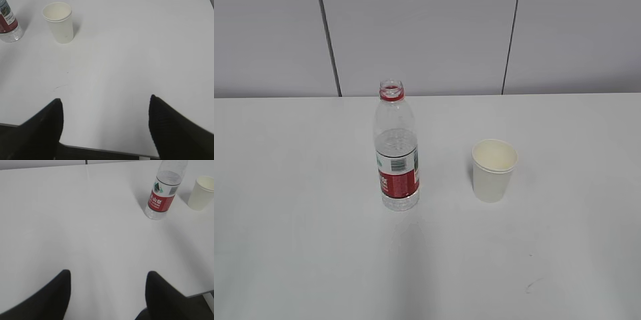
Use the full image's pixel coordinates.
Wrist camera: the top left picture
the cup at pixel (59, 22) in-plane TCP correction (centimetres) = left by 10.7, then up by 2.2
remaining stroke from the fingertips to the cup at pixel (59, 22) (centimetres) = 32.0
